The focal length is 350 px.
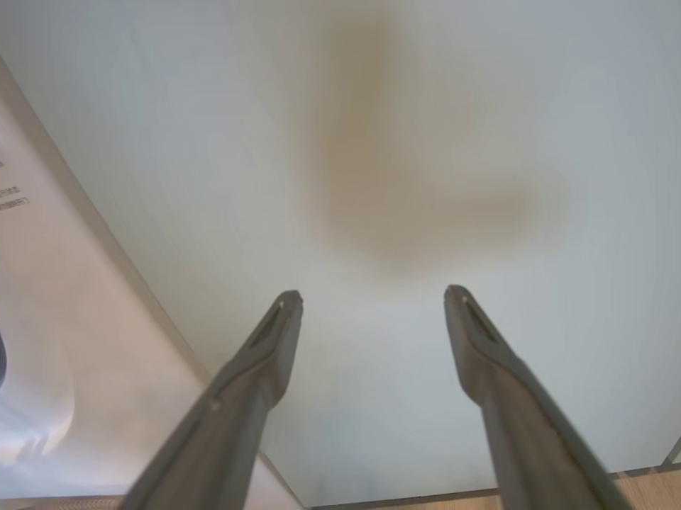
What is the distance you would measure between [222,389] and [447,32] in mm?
157

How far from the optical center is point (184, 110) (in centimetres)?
17.0

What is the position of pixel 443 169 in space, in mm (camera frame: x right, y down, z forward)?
(52, -43, 176)

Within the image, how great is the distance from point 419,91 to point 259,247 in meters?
0.117

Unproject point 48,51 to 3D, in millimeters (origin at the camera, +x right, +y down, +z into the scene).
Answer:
(-124, -87, 161)

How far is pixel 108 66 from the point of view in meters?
0.163

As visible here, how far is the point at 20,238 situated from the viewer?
0.699 feet

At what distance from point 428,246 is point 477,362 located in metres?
0.125

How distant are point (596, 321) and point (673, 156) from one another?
0.116m

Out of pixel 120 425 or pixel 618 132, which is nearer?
pixel 618 132

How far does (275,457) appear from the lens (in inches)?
13.36

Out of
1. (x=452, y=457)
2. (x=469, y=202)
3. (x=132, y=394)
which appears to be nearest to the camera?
(x=469, y=202)

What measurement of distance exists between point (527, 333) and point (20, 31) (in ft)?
1.034

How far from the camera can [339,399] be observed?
28.2 centimetres

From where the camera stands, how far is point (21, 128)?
7.07 inches

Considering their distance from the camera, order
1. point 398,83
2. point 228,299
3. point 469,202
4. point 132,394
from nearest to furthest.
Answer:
1. point 398,83
2. point 469,202
3. point 228,299
4. point 132,394

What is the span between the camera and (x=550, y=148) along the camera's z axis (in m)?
0.167

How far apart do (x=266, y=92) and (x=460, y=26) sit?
8.7 cm

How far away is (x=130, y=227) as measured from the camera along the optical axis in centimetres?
20.5

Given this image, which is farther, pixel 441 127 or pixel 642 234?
pixel 642 234

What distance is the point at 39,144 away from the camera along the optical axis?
0.183 m

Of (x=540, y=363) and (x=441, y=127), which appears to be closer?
(x=441, y=127)

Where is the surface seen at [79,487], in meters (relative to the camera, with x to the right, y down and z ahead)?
(-0.304, 0.270, 0.401)
